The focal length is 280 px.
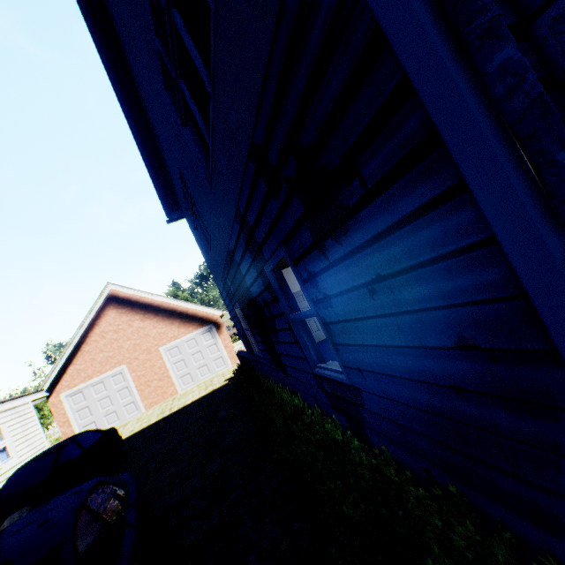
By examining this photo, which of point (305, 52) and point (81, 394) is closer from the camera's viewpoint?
point (305, 52)

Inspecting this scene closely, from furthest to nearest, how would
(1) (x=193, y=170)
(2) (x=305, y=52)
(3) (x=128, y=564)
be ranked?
1. (1) (x=193, y=170)
2. (3) (x=128, y=564)
3. (2) (x=305, y=52)

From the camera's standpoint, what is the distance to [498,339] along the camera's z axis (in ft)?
3.97

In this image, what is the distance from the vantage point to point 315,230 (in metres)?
2.24

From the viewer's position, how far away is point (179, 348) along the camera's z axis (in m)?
17.7

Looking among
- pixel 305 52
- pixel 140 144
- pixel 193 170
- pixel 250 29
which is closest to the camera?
pixel 305 52

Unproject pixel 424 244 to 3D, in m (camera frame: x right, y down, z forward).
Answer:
(0.68, -0.18, 1.35)

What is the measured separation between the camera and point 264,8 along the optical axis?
1692mm

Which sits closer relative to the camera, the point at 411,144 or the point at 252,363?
the point at 411,144

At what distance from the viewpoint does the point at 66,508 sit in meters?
2.81

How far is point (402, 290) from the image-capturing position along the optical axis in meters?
1.62

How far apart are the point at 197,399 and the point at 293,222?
1424 centimetres

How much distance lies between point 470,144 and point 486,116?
0.29 ft

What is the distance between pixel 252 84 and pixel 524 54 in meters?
1.71

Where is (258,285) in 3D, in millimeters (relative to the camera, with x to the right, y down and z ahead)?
(-405, 52, 4711)

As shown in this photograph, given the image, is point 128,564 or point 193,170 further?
point 193,170

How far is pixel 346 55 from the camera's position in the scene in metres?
1.31

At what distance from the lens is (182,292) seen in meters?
42.1

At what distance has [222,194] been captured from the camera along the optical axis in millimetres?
4398

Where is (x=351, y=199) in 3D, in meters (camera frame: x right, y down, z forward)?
(0.41, -0.50, 1.69)

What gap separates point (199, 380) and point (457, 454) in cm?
1777

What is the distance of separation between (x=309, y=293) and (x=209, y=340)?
16.5 metres

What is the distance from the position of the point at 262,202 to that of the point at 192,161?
10.2 ft
